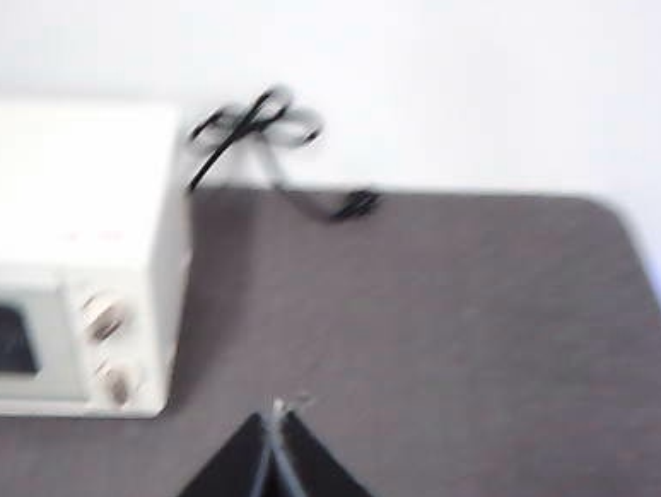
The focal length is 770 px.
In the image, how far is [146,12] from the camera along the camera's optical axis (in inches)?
31.76

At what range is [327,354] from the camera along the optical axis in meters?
0.75

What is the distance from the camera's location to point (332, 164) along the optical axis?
942mm

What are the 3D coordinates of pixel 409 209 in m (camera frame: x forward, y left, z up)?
(0.942, -0.094, 0.047)

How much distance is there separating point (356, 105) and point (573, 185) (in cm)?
29.7

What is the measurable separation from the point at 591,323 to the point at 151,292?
48.4 centimetres

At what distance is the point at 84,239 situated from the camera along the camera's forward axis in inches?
21.59

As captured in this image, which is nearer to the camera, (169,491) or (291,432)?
(291,432)

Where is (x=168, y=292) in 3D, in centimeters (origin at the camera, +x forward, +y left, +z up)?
(64.9, 13.9, -3.8)

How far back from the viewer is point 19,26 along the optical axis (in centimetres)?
80.7

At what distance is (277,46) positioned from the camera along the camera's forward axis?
0.84 meters

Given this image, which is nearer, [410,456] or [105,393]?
[105,393]

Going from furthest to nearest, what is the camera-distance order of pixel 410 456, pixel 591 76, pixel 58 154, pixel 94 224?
pixel 591 76 → pixel 410 456 → pixel 58 154 → pixel 94 224

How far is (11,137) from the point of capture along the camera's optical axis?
0.63m

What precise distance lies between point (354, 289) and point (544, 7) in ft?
1.15

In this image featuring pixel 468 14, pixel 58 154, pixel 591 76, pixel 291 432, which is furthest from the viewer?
pixel 591 76

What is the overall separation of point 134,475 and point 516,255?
0.49 metres

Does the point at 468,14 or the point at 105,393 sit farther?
the point at 468,14

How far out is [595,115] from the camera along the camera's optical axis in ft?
3.01

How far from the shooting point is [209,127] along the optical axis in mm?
861

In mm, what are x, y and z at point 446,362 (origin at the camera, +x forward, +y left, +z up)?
(761, -114, -113)

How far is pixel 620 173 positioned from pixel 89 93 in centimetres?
63.8

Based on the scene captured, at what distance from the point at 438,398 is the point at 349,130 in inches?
13.59
